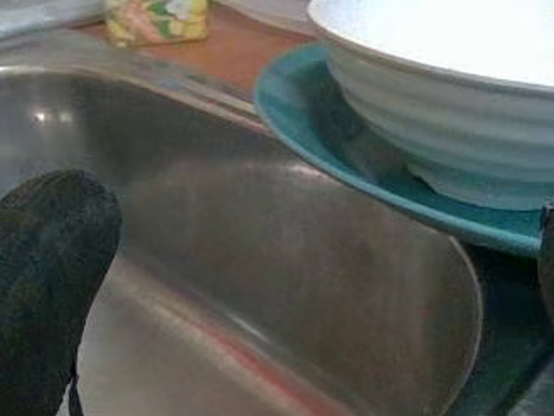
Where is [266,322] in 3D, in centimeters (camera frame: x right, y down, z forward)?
(-0.6, 6.8, 41.7)

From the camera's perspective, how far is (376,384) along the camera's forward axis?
1.177 ft

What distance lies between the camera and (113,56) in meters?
0.457

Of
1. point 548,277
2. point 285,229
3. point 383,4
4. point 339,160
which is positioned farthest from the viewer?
point 285,229

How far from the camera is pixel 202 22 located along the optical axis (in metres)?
0.499

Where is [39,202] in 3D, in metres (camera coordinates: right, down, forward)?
(-0.029, -0.001, 0.083)

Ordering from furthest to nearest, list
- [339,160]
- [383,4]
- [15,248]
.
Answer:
[383,4] > [339,160] > [15,248]

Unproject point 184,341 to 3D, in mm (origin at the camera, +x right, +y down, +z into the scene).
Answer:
(-59, 83, 436)

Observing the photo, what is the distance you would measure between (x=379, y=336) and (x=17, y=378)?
0.938 feet

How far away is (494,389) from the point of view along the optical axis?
0.657 ft

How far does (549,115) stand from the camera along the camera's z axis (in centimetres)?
19.7

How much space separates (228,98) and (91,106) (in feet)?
0.325

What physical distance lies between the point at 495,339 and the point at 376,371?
0.475 feet

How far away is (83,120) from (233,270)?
14.1 centimetres

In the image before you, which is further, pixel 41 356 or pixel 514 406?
pixel 514 406

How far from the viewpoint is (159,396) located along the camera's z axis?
0.411 meters

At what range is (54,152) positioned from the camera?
1.495ft

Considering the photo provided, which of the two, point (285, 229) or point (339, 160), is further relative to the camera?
point (285, 229)

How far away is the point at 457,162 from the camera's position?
23.0 centimetres

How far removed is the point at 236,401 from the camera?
1.317 ft

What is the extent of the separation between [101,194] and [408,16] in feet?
0.855

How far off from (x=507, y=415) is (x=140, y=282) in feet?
1.051

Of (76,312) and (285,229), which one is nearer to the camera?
(76,312)
